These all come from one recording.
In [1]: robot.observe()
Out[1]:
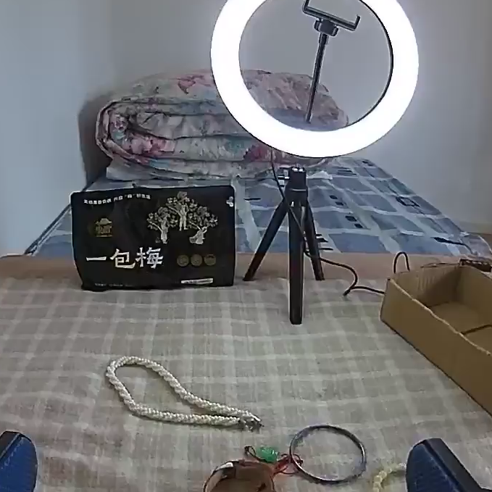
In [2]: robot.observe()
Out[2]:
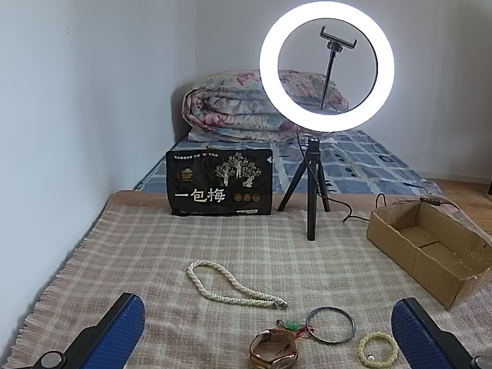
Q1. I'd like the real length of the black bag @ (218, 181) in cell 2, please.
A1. 237 mm

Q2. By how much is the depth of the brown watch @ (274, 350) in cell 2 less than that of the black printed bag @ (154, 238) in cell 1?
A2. 273 mm

